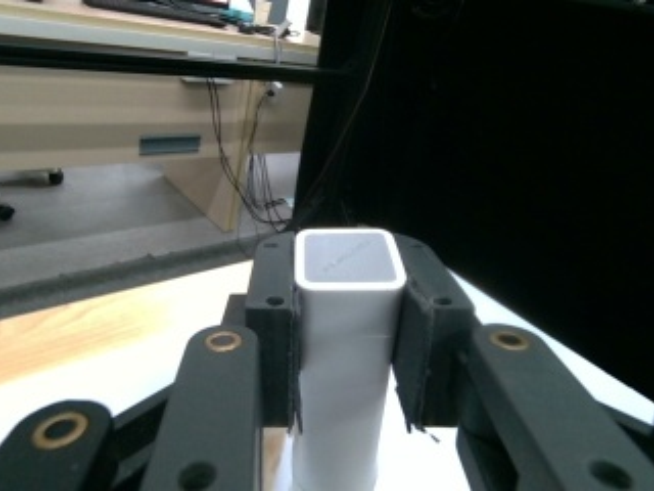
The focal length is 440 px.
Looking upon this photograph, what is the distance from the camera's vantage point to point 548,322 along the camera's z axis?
1.257 metres

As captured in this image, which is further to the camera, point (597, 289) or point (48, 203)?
point (48, 203)

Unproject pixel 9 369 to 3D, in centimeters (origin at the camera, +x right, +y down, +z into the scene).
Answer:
(-24.8, 9.7, 32.4)

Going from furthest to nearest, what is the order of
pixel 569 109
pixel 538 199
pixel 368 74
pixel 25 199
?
pixel 25 199
pixel 368 74
pixel 538 199
pixel 569 109

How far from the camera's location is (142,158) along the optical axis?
1.375m

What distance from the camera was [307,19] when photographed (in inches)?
68.64

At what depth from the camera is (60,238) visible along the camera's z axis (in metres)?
1.501

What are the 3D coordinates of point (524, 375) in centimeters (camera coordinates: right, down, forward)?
(2.7, 1.8, 6.4)

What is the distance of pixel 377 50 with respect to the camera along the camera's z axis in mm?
1300

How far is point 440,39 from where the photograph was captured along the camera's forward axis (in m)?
1.352

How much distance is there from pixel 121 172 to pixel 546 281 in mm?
1831

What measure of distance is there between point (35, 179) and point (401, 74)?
1565 millimetres

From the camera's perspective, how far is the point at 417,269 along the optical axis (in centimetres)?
9.2

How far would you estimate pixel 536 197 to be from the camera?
1216mm

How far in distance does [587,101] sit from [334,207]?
785mm

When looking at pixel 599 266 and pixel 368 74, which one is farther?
pixel 368 74

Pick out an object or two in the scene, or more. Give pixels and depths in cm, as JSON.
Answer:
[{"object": "white rectangular block", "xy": [348, 338], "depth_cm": 9.1}]

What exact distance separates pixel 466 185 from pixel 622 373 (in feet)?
2.058
